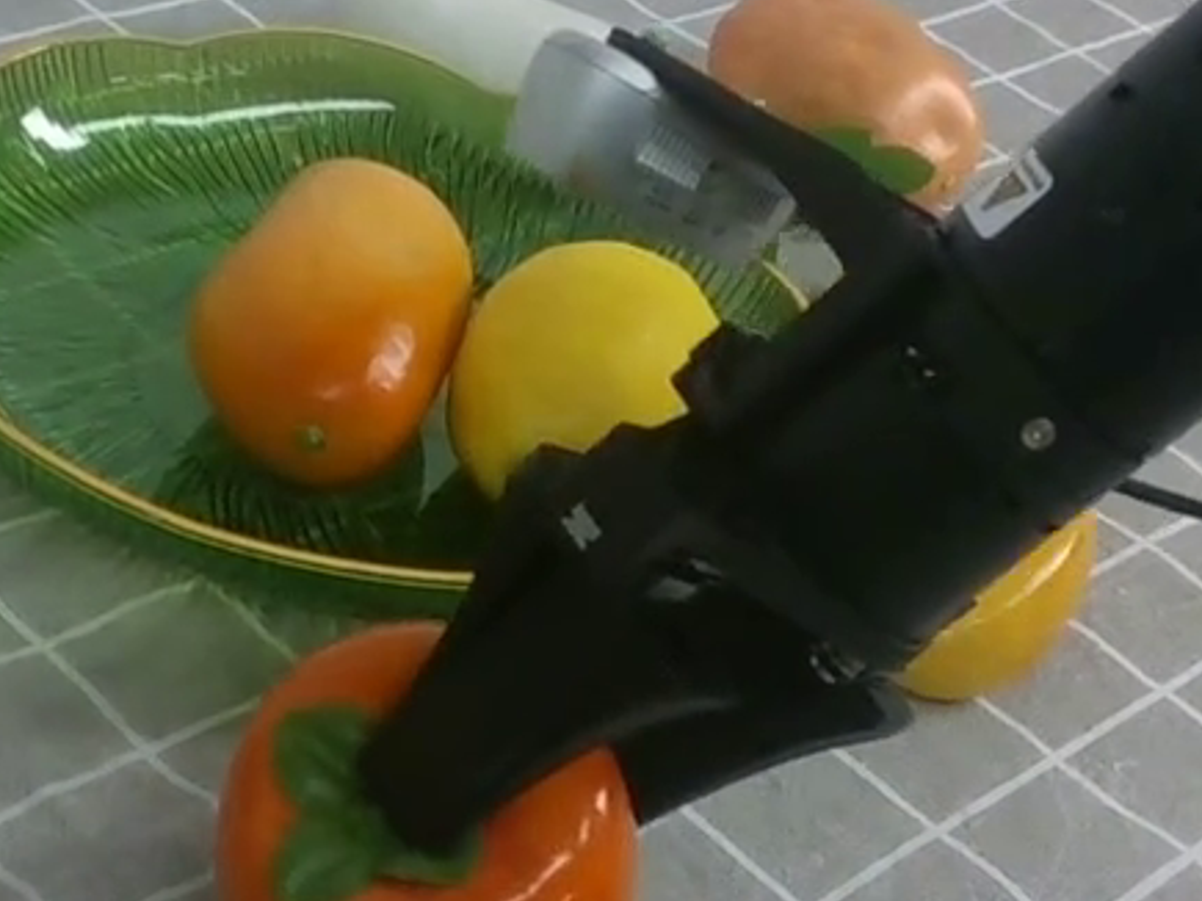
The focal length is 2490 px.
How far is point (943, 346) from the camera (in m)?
0.412
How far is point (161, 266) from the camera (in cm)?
72.0
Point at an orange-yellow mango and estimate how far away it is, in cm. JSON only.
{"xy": [332, 316], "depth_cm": 61.9}
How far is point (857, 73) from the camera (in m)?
0.762
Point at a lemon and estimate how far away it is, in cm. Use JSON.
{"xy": [581, 357], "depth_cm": 61.1}
